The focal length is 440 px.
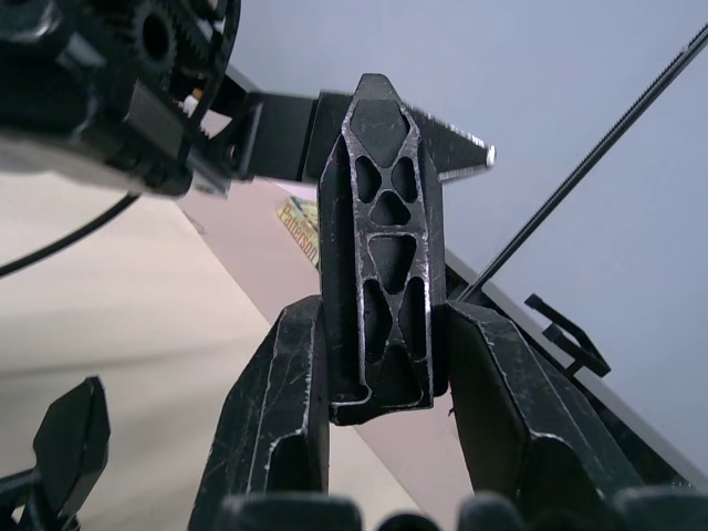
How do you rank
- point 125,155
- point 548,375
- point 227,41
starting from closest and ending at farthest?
point 548,375 → point 125,155 → point 227,41

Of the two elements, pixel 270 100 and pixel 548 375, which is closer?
pixel 548 375

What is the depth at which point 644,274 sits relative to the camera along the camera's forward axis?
27.21 inches

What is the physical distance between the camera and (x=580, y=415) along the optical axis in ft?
0.200

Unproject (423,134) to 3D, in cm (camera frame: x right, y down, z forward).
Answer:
(1.9, -3.7, 12.0)

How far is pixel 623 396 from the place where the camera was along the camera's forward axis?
691 millimetres

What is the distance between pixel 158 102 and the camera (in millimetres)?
92

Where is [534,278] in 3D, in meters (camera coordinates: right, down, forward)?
(0.318, 0.022, 0.765)

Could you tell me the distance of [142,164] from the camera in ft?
0.302

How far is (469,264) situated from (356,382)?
76.4 cm

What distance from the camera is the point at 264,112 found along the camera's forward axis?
0.125 meters

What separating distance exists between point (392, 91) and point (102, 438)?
5.09 inches

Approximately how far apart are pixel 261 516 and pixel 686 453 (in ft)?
2.708

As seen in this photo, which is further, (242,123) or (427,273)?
(242,123)

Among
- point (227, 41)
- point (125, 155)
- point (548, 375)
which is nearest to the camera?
point (548, 375)

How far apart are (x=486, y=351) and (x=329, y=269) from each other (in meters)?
0.037

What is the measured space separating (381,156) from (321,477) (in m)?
0.066

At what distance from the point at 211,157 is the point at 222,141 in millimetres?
14

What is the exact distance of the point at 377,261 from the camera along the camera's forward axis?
0.299 feet

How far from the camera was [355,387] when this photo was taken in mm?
88

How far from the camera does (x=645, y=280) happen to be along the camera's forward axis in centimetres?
69.0

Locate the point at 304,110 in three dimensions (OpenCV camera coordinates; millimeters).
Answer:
(-15, -45, 123)
